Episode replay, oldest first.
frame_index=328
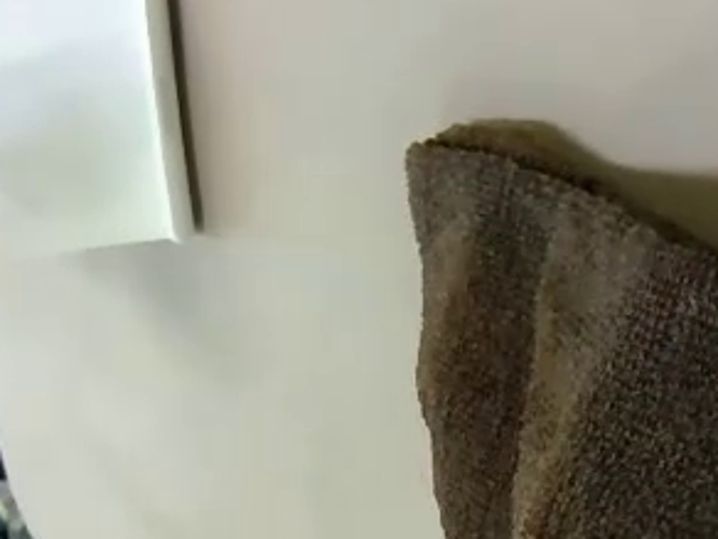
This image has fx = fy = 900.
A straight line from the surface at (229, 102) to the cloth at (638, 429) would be 21.7 cm long.
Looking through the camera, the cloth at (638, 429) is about 11.8 cm away.
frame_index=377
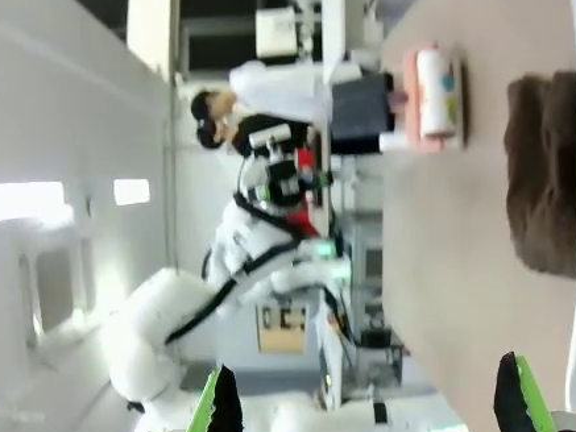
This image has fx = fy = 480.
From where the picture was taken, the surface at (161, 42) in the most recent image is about 532.2 cm away.
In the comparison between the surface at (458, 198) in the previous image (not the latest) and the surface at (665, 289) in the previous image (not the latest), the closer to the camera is the surface at (665, 289) in the previous image (not the latest).
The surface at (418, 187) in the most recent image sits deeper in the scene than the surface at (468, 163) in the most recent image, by 22.0 cm.
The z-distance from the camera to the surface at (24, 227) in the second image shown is 252.0 cm.
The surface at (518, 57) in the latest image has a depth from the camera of 40.9 cm.
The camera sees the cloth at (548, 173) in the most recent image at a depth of 34.1 cm.
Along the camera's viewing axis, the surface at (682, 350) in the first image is 11.7 cm out.
